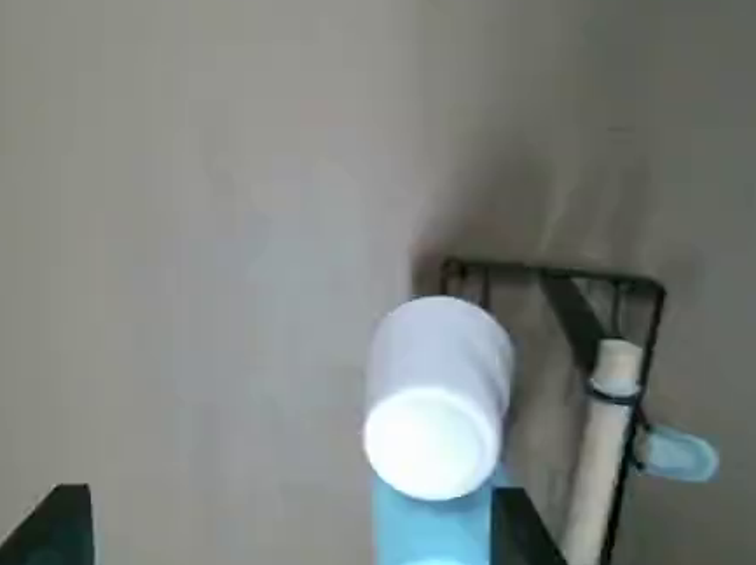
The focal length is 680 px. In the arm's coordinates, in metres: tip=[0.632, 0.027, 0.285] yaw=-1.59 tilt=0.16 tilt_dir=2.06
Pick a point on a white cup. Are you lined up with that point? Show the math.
White cup: at (439, 388)
Where the gripper would land: (386, 266)
Offset right in the picture ≈ 0.033 m
Offset up in the picture ≈ -0.018 m
Picture right, in the arm's axes = (cos(yaw), sin(yaw)) = (cos(-1.59), sin(-1.59)) = (-0.019, -1.000)
Picture up, in the arm's axes = (-sin(yaw), cos(yaw)) = (1.000, -0.019)
Move = offset right × picture right + offset up × picture up = 0.033 × (-0.019, -1.000) + (-0.018) × (1.000, -0.019) = (-0.019, -0.033) m
New position = tip + move = (0.632, 0.027) + (-0.019, -0.033) = (0.613, -0.006) m
Distance to move = √((-0.019)² + (-0.033)²) = 0.038 m
Lined up (within 0.02 m)? 0.038 ≥ 0.02, so no
